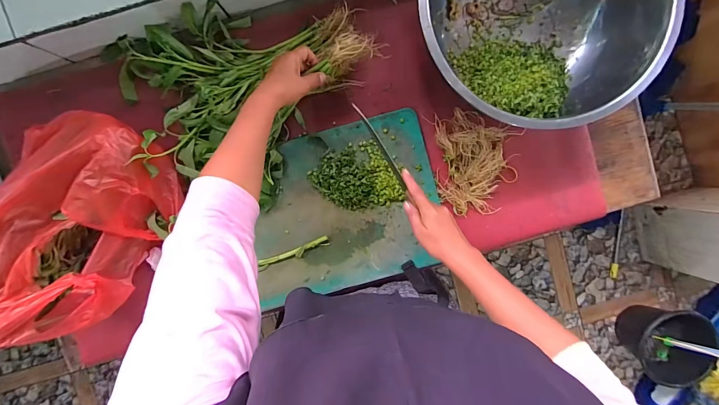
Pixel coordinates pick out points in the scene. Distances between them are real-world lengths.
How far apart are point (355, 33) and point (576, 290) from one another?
1410mm

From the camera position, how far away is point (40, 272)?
1.656 feet

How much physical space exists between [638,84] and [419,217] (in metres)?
0.37

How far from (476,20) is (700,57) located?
1.29 meters

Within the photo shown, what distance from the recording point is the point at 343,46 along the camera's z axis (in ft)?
1.72

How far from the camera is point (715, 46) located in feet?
4.08

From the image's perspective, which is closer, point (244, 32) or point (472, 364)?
point (472, 364)

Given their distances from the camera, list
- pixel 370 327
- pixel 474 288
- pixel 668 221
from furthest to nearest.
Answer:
1. pixel 668 221
2. pixel 474 288
3. pixel 370 327

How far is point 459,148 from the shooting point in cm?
63.5

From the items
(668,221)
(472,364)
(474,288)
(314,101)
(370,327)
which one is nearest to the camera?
(472,364)

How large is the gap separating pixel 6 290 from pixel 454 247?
0.62 m

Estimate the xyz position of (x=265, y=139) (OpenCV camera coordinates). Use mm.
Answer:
(-124, -83, 446)

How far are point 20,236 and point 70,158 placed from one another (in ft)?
0.44

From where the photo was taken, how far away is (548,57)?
0.62 meters

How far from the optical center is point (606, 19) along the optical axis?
569mm

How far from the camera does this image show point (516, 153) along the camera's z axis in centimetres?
63.1

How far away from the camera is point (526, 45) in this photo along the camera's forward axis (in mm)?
626

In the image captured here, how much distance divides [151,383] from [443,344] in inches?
8.25

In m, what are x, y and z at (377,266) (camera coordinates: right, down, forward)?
(0.033, 0.122, 0.642)

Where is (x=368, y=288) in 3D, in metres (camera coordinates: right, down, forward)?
(0.018, 0.165, 0.650)

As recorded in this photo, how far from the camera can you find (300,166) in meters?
0.63

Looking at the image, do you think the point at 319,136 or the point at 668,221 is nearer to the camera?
the point at 319,136

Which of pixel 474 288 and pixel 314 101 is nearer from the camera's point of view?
pixel 474 288
